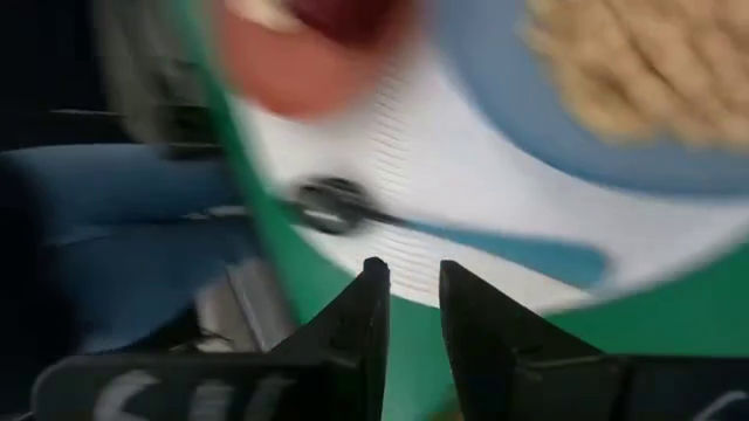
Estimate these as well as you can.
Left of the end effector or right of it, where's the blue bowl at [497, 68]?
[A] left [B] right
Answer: B
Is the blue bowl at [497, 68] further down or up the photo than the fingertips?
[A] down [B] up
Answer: B
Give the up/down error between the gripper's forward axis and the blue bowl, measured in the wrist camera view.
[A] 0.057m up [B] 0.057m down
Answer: A
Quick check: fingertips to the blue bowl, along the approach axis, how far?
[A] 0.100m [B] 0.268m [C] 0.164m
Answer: A
